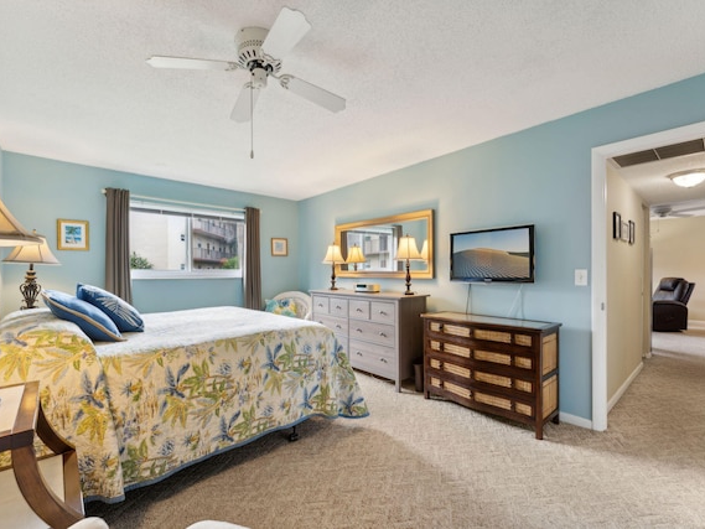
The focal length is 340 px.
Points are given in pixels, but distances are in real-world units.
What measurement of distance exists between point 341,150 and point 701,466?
11.6 feet

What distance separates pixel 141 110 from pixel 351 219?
273cm

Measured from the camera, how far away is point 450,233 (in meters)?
3.49

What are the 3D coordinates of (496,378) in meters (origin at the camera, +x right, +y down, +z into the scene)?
(1.10, 0.87, 2.58)

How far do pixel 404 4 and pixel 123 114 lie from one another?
228 centimetres

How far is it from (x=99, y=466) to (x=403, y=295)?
8.74 feet

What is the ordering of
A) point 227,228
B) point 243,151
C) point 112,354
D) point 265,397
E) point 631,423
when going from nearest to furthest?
1. point 112,354
2. point 265,397
3. point 631,423
4. point 243,151
5. point 227,228

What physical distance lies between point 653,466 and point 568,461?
477 mm

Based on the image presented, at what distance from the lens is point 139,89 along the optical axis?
226 centimetres

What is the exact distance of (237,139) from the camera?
313 cm

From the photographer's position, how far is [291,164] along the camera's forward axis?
3824mm

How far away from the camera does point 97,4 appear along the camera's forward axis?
5.07ft

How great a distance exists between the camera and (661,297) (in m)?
6.59

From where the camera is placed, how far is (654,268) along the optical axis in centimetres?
762

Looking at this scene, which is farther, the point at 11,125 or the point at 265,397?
the point at 11,125

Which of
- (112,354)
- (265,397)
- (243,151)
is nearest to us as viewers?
(112,354)

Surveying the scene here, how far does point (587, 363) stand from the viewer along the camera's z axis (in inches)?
101

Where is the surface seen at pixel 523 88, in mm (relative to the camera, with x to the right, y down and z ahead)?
(1136, -1168, 2241)

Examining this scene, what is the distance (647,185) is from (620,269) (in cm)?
128

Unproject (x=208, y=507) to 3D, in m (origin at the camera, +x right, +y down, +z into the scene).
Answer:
(-0.73, 1.23, 1.71)

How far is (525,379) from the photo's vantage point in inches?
95.4

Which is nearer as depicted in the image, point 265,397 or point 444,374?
point 265,397

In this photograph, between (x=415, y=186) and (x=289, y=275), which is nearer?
(x=415, y=186)
